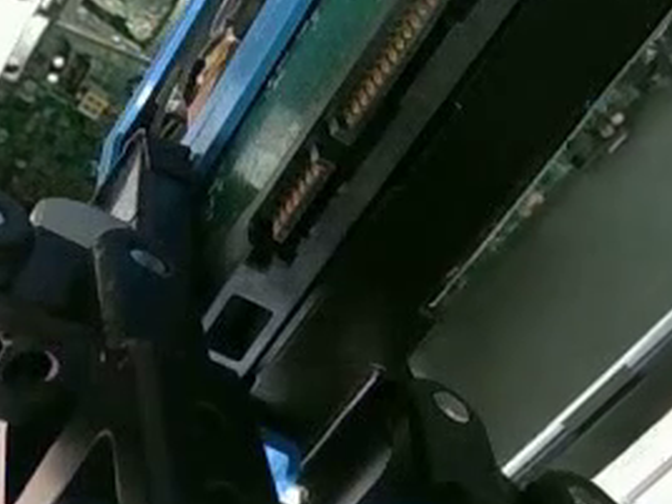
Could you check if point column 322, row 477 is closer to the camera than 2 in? No
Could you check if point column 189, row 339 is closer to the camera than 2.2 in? No
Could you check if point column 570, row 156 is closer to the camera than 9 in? No
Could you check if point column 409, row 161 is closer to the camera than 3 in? No
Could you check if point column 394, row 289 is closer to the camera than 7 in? Yes
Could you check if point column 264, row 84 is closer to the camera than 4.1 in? No
